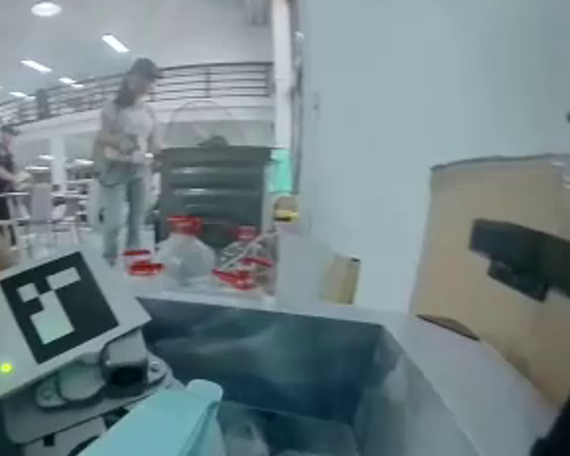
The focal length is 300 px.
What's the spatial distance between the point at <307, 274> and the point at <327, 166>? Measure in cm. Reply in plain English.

Straight line: 71.6 cm.

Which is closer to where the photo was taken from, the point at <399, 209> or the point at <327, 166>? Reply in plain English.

The point at <399, 209> is in front.

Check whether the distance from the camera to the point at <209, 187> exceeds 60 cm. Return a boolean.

True

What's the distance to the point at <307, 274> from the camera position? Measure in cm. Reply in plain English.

It's roughly 121.4 cm from the lens.

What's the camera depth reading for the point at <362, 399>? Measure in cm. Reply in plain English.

31.3 cm, roughly.

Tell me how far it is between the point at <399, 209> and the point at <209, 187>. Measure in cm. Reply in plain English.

I get 86.4 cm.

